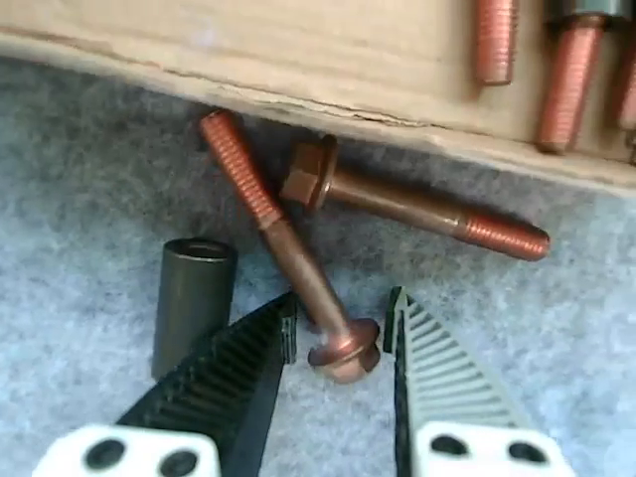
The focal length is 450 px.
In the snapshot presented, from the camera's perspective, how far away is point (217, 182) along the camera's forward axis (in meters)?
0.11

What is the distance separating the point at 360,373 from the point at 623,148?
0.09 metres

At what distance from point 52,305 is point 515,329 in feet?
0.40

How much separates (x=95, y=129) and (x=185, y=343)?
2.13 inches

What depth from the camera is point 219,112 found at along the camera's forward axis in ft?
0.34

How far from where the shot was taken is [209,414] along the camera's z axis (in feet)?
0.27

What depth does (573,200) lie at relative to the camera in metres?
0.12

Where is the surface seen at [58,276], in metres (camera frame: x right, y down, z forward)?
(-0.064, 0.010, 0.111)

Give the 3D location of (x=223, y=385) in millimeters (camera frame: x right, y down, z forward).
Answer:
(-19, 30, 91)

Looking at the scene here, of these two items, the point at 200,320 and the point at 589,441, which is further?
the point at 589,441

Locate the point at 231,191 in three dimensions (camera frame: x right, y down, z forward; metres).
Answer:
(-0.022, -0.012, 0.112)

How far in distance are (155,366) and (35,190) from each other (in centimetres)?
5.0

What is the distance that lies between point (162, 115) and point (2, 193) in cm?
4.2

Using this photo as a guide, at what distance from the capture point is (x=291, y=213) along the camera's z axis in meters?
0.11

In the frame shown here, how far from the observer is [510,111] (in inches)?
4.45

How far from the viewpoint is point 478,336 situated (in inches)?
4.97

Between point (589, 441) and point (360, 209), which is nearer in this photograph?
point (360, 209)

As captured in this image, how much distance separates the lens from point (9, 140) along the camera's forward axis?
0.10 meters

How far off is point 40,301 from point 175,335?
1.49 inches

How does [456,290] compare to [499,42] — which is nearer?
[499,42]

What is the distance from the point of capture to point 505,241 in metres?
0.11
